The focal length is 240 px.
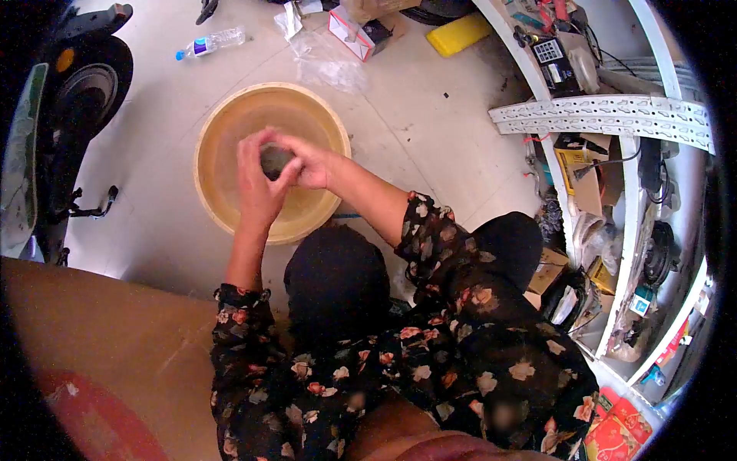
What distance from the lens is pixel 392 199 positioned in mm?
338

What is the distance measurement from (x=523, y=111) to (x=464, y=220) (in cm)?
43.7

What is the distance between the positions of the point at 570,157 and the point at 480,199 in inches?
14.81

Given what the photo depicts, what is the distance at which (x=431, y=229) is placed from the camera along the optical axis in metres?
0.305

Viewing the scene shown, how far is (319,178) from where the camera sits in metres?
0.361

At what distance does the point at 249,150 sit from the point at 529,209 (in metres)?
1.049

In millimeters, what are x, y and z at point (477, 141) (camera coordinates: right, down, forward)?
(407, -284, 720)

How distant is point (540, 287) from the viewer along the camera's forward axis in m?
0.708

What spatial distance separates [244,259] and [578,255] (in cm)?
119.6

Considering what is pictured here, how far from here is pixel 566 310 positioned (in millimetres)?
654

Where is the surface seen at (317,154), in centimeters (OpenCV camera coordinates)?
(-6.5, -10.2, 34.1)

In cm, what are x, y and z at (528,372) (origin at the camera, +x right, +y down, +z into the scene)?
(13.7, 12.2, 12.7)

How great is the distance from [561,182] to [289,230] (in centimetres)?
86.4

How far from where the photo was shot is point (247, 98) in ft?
1.406

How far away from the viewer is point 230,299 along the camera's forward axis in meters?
0.310

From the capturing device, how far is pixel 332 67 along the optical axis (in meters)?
0.547

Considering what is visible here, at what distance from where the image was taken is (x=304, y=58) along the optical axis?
53.0cm
